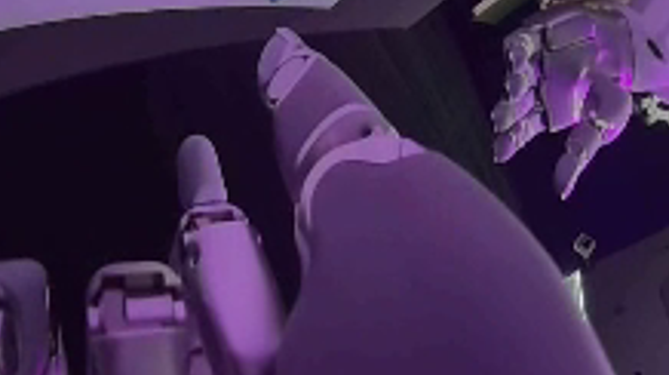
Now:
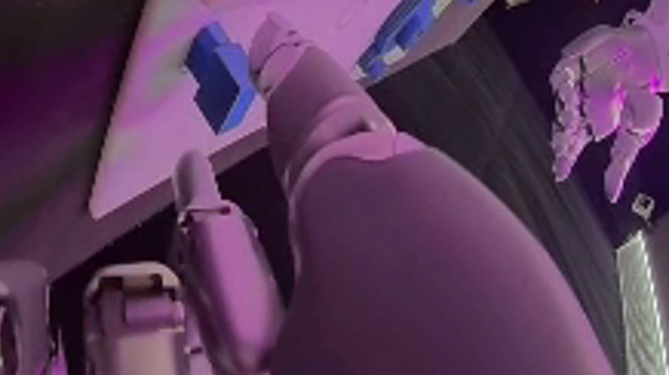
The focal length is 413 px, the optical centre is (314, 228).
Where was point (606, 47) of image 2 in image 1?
[574, 24]
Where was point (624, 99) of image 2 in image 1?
[589, 88]
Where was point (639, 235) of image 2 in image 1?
[578, 272]
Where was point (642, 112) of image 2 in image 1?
[609, 105]
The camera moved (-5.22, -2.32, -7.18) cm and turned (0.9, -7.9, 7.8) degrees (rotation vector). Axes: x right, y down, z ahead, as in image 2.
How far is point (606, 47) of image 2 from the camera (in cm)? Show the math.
Same point in image 1: (574, 24)
Lens distortion: too large to triangulate
Estimated depth ≈ 32.5 cm
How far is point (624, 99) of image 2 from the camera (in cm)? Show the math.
Same point in image 1: (589, 88)
Lens distortion: too large to triangulate
Estimated depth ≈ 32.3 cm
